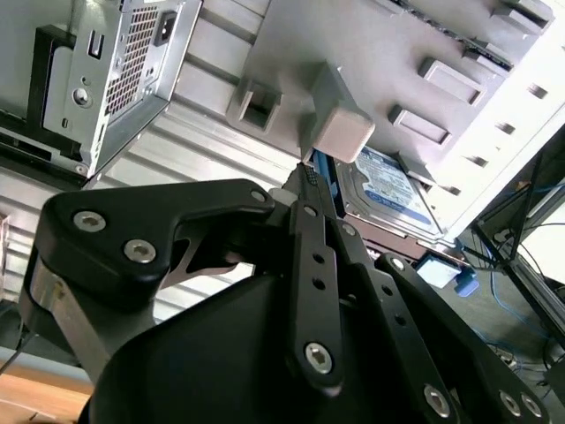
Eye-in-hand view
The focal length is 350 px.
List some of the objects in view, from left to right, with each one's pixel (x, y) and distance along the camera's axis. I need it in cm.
1. black metal frame: [16, 155]; 18.4 cm
2. black metal frame: [320, 331]; 7.0 cm
3. silver hard drive: [375, 190]; 26.2 cm
4. blue cable: [512, 350]; 181.5 cm
5. black metal frame: [533, 287]; 104.5 cm

